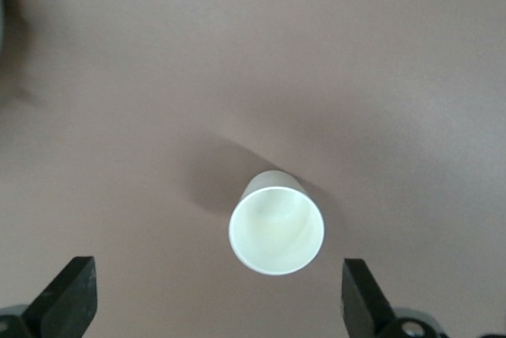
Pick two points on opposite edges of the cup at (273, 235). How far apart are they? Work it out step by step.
Physical span ~ 7.9 cm
Endpoints: (254, 270), (300, 186)
Span in pixels = sqrt((300 - 254)**2 + (270 - 186)**2) = 96 px
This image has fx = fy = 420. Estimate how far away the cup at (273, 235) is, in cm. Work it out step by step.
Depth = focal length * physical span / span in pixels = 420 * 7.9 / 96 = 34.6 cm
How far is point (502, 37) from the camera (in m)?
0.387
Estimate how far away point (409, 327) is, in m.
0.104
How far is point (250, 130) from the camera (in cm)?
40.9
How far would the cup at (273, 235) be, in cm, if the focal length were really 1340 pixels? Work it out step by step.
Depth = focal length * physical span / span in pixels = 1340 * 7.9 / 96 = 110.3 cm
